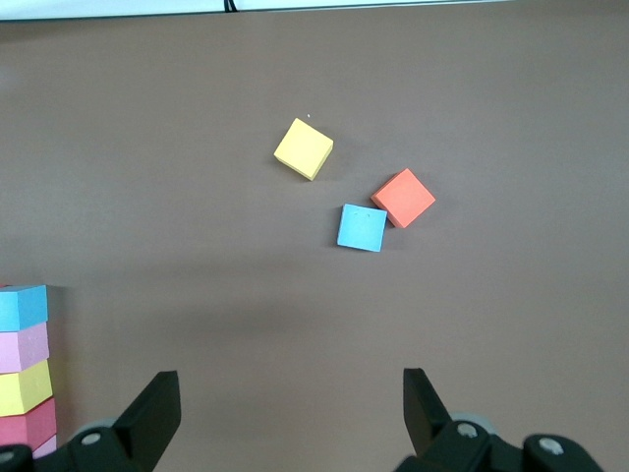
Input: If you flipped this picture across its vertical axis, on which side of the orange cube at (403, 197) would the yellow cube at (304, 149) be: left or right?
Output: right
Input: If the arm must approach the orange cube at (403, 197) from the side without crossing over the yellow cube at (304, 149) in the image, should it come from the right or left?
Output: right
